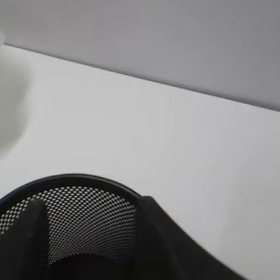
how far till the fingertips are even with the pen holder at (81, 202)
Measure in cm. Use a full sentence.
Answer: Along where the gripper points, the separation between its tips and the pen holder at (81, 202) is 3.9 cm.
